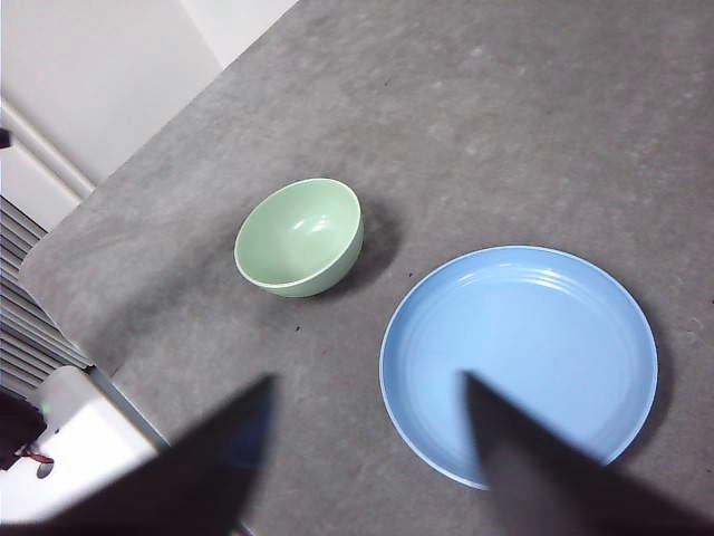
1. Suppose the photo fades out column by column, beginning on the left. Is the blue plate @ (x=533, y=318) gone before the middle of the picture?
No.
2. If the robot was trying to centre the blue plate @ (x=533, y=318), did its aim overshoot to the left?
Yes.
